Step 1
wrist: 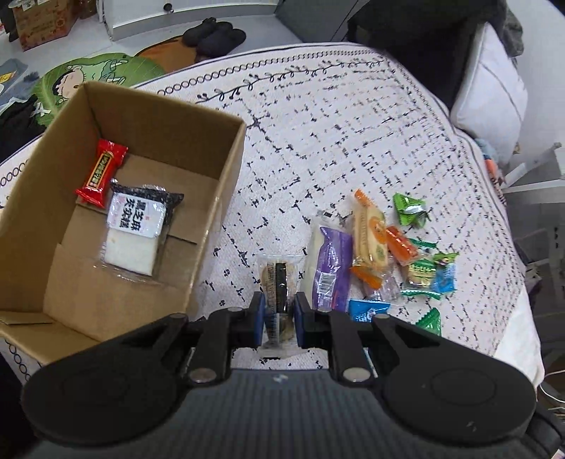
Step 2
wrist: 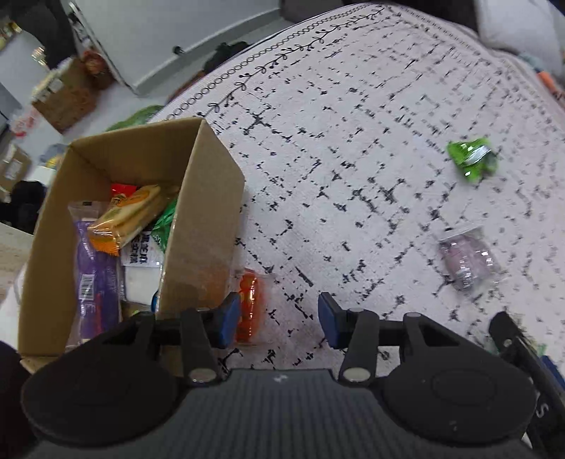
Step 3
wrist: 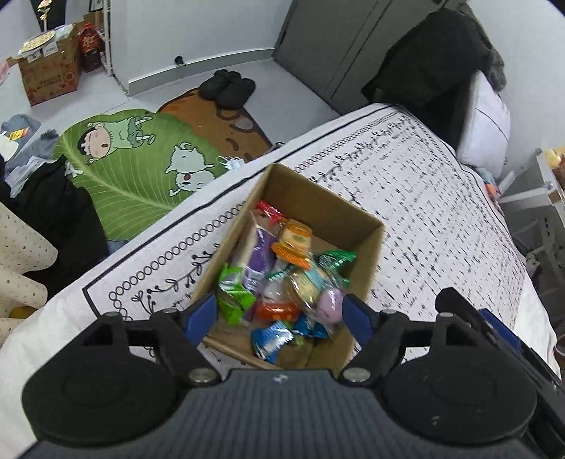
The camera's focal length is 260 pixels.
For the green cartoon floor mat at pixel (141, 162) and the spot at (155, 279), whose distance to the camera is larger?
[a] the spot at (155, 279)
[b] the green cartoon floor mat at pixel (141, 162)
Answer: [b]
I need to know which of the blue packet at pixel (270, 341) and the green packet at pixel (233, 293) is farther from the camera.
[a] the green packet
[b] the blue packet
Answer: [b]
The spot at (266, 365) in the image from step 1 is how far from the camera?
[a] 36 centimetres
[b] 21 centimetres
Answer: [b]
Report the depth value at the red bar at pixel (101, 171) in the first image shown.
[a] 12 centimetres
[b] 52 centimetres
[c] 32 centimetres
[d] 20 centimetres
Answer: [d]
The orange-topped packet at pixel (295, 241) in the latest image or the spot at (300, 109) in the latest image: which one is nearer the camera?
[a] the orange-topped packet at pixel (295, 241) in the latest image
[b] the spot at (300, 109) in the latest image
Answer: [a]
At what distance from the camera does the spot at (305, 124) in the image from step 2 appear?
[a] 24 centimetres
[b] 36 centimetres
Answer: [a]
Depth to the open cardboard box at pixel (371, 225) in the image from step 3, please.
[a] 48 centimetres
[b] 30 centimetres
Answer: [b]
